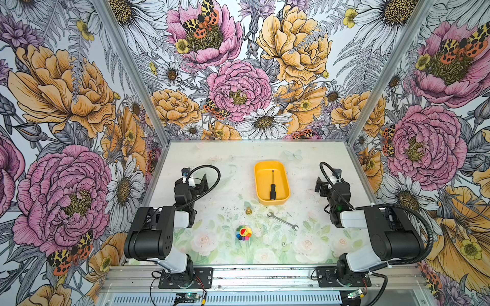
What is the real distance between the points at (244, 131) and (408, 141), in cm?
82.6
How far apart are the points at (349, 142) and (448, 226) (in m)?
0.69
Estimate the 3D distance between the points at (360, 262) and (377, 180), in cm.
57.7
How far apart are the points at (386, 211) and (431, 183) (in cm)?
36.1
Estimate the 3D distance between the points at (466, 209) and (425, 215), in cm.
15.5
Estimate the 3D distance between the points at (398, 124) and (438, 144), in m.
0.21
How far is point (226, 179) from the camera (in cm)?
105.5
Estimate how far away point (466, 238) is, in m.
0.60
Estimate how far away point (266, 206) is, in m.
0.95
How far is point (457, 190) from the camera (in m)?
0.63
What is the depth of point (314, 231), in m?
0.88
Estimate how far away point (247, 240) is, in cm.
84.0
